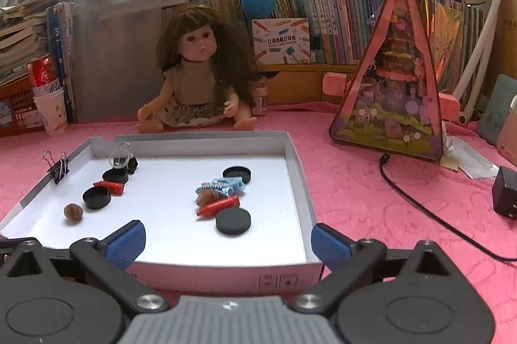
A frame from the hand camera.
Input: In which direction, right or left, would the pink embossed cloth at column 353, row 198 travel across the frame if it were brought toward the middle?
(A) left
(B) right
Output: A
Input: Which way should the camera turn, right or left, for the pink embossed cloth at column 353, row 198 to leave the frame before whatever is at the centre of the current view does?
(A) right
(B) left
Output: B
